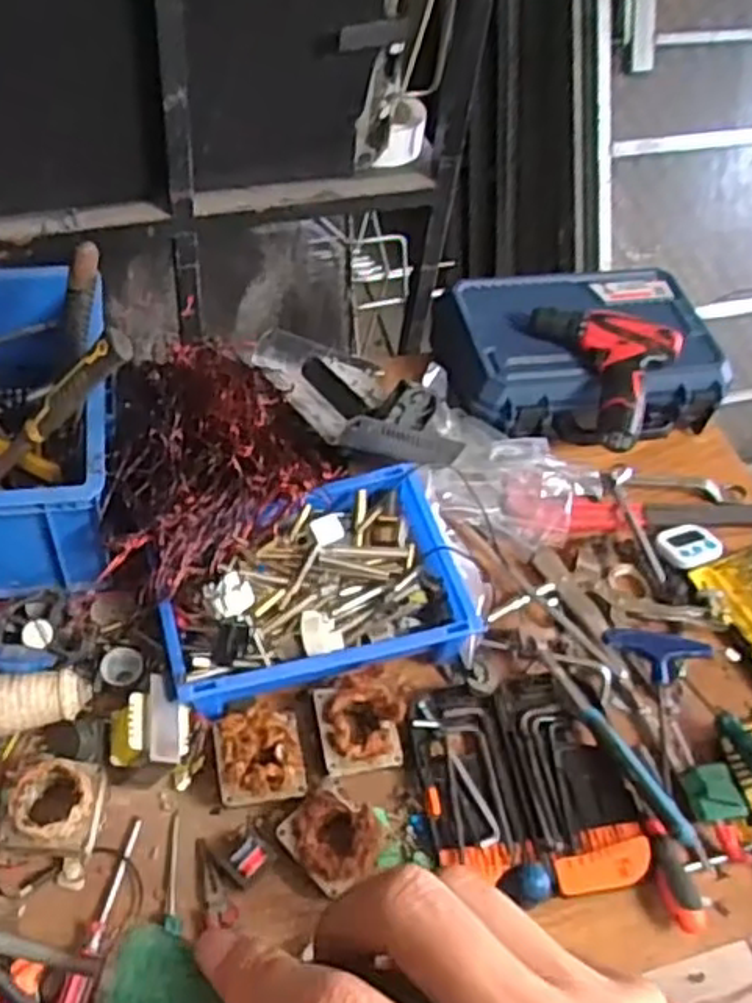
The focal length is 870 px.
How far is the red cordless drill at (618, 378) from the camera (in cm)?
109.5
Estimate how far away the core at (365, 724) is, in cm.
87.8
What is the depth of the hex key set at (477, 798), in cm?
86.2
